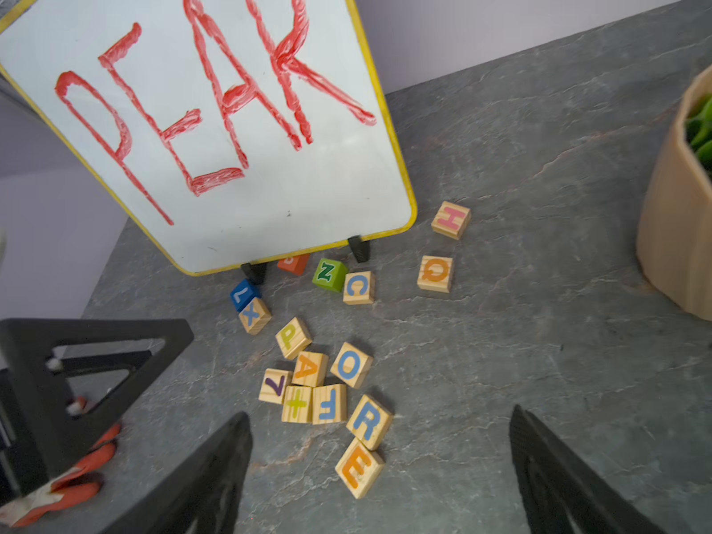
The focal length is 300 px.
How far away is the blue-lettered cube seen at <245, 292> from the hand's fingertips?
32.8 centimeters.
How far is the whiteboard seen at <215, 104> from the fingertips, broken down into sideways, up-down and forward-back?
14.9 centimeters left / 8.5 centimeters up / 23.4 centimeters forward.
Which way and how far, horizontally and vertically, to line the fingers up with the block seen at <358, 468>?
1.8 centimeters left / 16.6 centimeters down.
Along the approach vector, what's the offset from the TCP to the block seen at <358, 468>?
8.7 centimeters.
